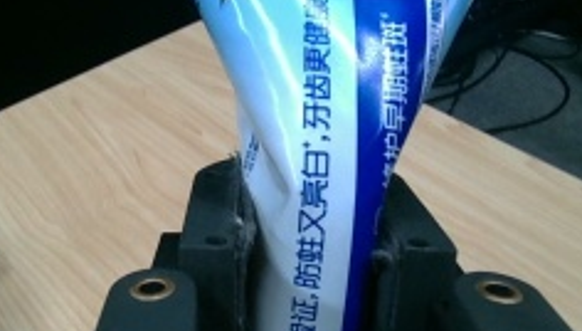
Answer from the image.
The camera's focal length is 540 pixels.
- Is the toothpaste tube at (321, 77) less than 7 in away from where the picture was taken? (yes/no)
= yes
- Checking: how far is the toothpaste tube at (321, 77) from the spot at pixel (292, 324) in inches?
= 1.4
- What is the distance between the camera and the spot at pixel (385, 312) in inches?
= 3.1
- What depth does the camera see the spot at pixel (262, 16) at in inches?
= 3.1
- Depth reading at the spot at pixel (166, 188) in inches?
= 17.0
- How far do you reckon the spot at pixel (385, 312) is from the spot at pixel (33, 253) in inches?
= 14.5
